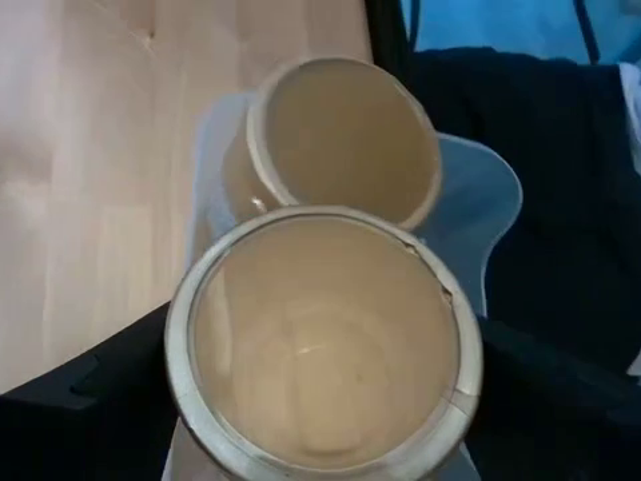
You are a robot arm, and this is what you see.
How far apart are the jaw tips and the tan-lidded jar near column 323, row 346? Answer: 26 millimetres.
